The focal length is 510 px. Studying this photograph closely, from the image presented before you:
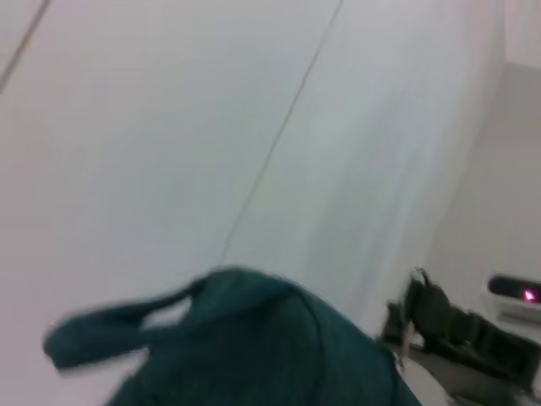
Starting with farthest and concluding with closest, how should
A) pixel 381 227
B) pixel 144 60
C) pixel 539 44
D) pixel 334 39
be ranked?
pixel 539 44 → pixel 381 227 → pixel 334 39 → pixel 144 60

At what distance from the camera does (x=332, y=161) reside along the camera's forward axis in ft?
2.814

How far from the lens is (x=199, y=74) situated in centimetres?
54.7

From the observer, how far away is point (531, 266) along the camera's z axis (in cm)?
141.0

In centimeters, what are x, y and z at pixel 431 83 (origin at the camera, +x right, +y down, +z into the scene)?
(35.0, -25.7, 109.0)

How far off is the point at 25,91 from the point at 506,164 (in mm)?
1407

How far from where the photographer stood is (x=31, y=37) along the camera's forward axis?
0.398 meters

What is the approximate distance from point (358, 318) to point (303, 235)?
44.2 cm

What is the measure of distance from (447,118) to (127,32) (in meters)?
0.978

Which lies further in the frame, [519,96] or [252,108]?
[519,96]

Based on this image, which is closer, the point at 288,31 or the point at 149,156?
the point at 149,156

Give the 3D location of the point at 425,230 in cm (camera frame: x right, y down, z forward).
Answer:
(44.6, 7.0, 143.7)

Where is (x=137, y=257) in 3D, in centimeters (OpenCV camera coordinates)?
(-13.9, 5.7, 56.4)

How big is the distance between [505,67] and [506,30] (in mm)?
164

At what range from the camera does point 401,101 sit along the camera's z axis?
0.996 metres

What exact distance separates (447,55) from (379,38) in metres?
0.348

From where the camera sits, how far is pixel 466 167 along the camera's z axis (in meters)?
1.540

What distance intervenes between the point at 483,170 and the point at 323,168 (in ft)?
2.875

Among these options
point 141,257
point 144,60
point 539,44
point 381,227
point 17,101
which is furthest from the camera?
point 539,44

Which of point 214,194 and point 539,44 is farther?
point 539,44

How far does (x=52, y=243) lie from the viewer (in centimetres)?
47.2

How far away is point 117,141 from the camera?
0.491 metres

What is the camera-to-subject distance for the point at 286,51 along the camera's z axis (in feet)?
2.148
